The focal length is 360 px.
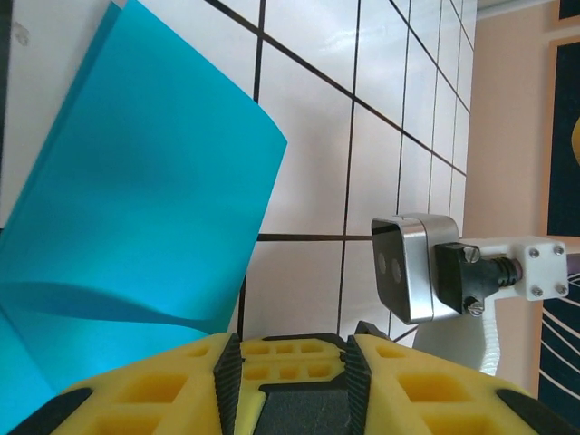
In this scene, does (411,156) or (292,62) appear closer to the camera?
(292,62)

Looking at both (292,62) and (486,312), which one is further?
(292,62)

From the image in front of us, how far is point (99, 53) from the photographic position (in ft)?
0.377

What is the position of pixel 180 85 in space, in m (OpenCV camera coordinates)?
(-0.042, -0.053, 0.140)

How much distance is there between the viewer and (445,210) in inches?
18.66

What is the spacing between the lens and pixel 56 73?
10.6cm

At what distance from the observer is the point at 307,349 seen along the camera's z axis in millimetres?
163

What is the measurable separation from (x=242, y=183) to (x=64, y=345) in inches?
3.74

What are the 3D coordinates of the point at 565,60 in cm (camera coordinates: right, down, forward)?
(43.8, -25.2, 56.2)

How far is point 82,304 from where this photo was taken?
115 millimetres

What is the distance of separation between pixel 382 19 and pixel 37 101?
27.0cm

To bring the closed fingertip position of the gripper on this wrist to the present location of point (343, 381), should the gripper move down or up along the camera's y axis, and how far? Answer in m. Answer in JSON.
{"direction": "down", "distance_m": 0.025}

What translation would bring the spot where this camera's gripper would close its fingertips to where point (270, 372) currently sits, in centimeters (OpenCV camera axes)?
(-0.8, 2.6, 4.7)

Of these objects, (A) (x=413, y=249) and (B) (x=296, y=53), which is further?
(B) (x=296, y=53)

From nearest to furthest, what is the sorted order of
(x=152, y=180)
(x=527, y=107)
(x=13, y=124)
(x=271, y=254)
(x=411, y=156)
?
(x=13, y=124) → (x=152, y=180) → (x=271, y=254) → (x=411, y=156) → (x=527, y=107)

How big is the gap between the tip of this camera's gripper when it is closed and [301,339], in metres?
0.079

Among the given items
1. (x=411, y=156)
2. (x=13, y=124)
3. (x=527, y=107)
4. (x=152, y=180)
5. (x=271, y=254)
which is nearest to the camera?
(x=13, y=124)

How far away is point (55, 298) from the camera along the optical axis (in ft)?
0.357

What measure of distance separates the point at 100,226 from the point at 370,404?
0.098 meters

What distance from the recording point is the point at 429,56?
15.25 inches

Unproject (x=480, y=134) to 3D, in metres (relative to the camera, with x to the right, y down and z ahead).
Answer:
(0.332, -0.147, 0.614)

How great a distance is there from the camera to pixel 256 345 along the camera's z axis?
0.164 m

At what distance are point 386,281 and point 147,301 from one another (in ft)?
0.341

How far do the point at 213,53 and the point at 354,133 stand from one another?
13.4 cm

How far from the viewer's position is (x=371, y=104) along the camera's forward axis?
0.911ft

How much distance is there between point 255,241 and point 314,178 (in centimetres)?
6.3

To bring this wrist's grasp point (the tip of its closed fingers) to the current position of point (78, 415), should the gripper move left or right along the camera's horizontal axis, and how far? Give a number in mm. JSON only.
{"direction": "left", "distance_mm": 35}
